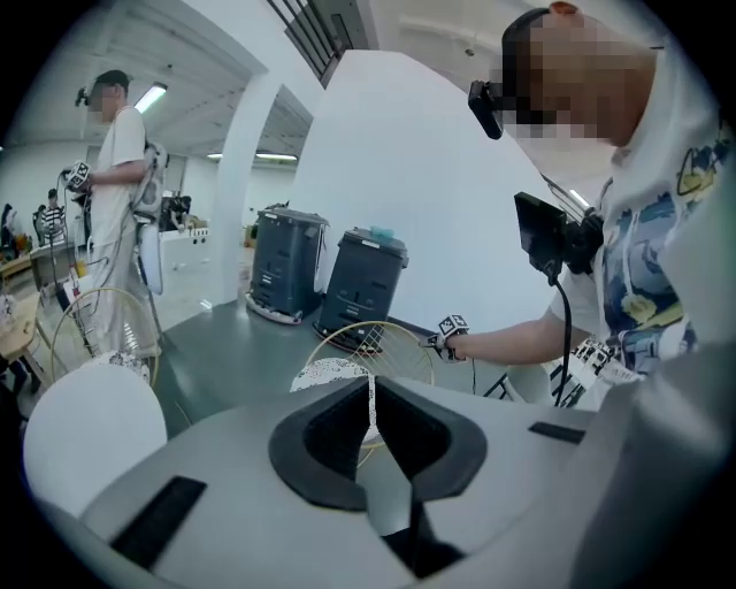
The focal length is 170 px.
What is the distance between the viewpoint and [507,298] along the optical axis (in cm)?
197.5

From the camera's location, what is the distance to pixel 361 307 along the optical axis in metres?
1.487

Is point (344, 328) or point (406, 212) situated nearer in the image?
point (344, 328)

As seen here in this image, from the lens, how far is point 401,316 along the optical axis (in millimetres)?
2211

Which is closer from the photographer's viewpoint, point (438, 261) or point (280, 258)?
point (280, 258)

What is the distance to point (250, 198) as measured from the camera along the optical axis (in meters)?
3.872

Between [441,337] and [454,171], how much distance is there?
202.3 cm

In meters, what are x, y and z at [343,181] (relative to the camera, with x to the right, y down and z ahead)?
(-0.326, -1.345, 1.839)

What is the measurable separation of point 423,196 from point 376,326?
5.012 feet

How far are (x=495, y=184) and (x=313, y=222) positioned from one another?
83.43 inches

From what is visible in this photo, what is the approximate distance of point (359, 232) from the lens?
137.6 cm

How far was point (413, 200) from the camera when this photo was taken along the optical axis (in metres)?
1.807

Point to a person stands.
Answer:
(116,207)

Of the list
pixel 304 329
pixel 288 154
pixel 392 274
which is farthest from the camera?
pixel 288 154

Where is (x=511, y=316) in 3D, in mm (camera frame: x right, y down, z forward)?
(1971, 322, 2040)

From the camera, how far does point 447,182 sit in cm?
169.1

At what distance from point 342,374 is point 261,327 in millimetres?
1148

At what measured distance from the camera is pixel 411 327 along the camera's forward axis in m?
2.230
